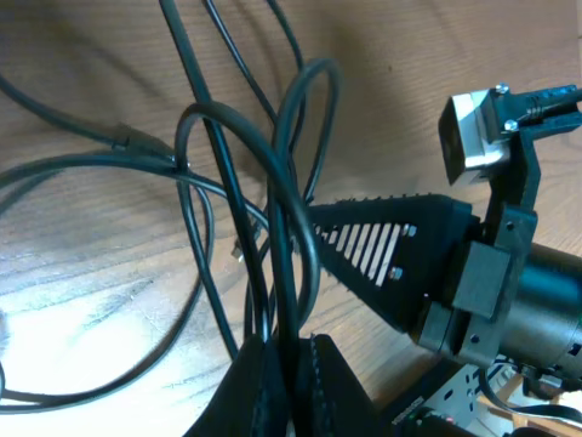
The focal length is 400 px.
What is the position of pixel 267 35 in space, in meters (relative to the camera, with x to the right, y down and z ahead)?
(-0.017, -0.134, 0.287)

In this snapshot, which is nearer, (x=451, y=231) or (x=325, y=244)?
(x=451, y=231)

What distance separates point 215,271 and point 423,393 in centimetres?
25.3

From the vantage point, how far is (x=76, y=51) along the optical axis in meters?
0.216

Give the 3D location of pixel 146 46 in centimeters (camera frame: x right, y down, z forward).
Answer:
(-8.8, -10.4, 23.7)

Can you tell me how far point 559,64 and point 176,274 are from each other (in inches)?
25.44

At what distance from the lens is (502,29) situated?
487 millimetres

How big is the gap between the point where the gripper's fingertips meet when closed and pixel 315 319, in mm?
238

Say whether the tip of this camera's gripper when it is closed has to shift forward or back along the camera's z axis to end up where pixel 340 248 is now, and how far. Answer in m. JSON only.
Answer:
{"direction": "forward", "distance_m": 0.101}

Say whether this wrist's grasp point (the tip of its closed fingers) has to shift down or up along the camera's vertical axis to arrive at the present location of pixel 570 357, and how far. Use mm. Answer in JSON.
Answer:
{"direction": "down", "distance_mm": 21}

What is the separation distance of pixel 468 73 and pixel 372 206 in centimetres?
34.4

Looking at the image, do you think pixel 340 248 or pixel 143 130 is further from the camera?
pixel 143 130

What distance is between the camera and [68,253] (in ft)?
0.715

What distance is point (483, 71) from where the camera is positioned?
0.463 meters

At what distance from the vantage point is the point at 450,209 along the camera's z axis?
17.2cm

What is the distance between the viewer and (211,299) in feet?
0.888

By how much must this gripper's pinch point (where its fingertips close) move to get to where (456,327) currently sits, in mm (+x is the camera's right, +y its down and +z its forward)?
(64, 7, 53)

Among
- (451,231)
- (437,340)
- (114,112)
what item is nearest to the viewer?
(437,340)

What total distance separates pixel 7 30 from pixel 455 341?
0.254 m

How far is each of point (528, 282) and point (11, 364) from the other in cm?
25.3

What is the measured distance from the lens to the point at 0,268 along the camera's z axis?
7.86 inches

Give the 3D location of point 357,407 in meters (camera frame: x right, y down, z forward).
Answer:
(0.011, 0.030, 0.063)

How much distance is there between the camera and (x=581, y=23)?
0.628 meters

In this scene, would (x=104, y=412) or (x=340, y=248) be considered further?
(x=104, y=412)

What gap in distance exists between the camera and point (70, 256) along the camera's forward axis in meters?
0.219

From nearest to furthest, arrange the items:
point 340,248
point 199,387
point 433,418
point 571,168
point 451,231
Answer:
point 451,231 → point 340,248 → point 199,387 → point 433,418 → point 571,168

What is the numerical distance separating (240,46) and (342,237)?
0.165 m
